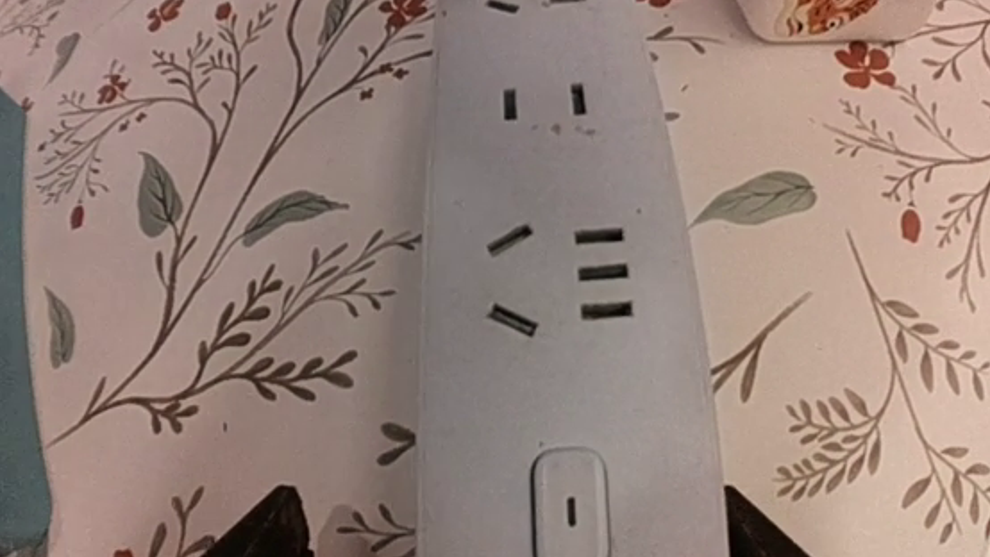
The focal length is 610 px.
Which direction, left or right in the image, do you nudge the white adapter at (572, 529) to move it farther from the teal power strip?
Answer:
right
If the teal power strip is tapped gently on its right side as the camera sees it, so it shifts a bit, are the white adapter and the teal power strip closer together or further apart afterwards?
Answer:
further apart
